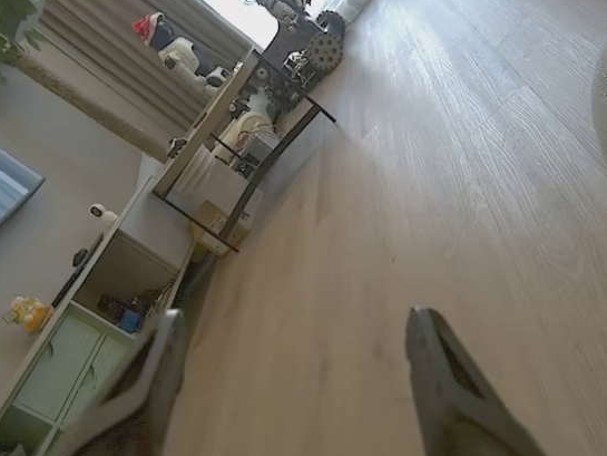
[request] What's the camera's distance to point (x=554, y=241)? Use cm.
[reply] around 84.8 cm
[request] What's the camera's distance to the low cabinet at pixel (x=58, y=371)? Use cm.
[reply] around 173.8 cm
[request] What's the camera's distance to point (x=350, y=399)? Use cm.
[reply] around 105.0 cm
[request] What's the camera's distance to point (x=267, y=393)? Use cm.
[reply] around 137.8 cm
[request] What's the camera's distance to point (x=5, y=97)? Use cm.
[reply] around 314.9 cm
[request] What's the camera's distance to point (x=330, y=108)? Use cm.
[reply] around 272.0 cm
